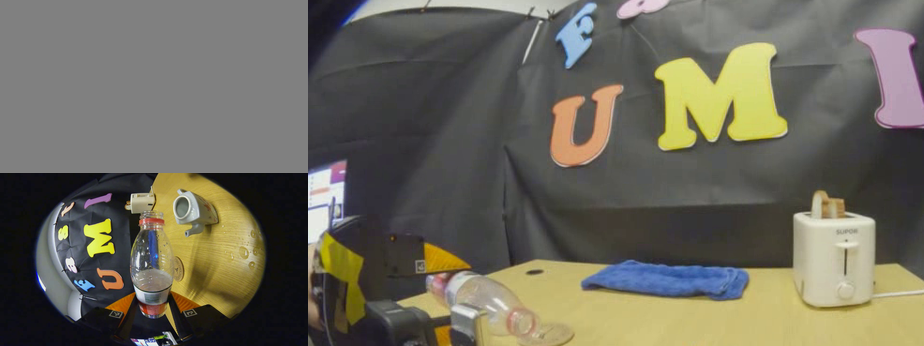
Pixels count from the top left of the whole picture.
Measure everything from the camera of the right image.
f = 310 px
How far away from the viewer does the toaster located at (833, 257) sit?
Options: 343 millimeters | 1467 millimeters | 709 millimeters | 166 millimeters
343 millimeters
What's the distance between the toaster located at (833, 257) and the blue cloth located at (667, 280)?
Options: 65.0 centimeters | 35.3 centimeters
35.3 centimeters
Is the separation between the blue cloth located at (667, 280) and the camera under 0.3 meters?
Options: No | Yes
No
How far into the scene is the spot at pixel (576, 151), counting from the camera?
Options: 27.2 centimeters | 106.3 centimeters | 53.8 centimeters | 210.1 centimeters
106.3 centimeters
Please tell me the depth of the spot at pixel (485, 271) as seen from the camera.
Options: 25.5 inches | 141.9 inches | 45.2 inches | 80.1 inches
45.2 inches
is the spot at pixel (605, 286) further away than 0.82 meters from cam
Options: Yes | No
No
